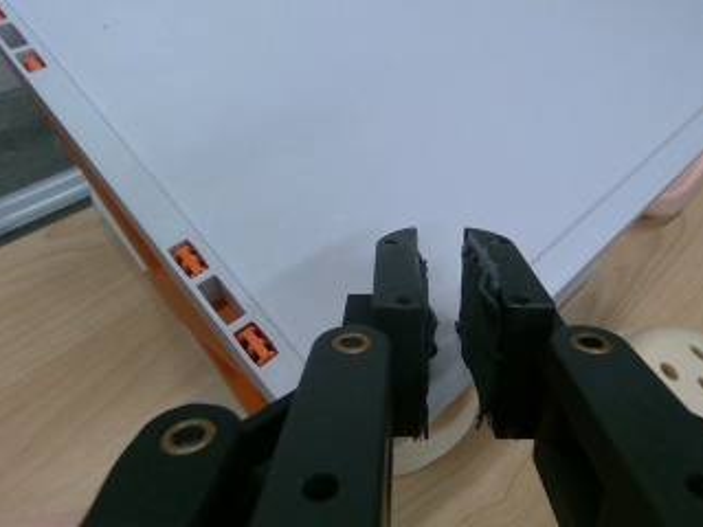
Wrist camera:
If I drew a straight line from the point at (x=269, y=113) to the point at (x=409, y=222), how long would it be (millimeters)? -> I get 52 mm.
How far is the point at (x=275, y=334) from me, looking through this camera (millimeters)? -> Looks like 92 mm.
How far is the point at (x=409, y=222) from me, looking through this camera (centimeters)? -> Roughly 11.0 cm from the viewpoint.
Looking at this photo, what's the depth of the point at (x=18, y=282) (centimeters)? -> Close to 29.7 cm.
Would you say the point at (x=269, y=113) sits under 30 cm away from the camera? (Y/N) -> Y.
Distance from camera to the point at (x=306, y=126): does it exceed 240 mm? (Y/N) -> N.
